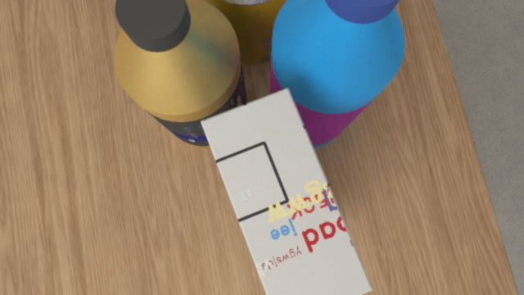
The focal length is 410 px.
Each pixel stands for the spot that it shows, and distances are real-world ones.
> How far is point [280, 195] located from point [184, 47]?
8.3 cm
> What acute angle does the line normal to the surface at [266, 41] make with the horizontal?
0 deg
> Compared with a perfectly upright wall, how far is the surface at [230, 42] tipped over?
32 deg
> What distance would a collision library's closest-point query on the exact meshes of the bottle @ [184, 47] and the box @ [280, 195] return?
1.7 cm
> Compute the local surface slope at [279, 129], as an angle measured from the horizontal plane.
0 deg
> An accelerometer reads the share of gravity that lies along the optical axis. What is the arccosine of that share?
9 deg
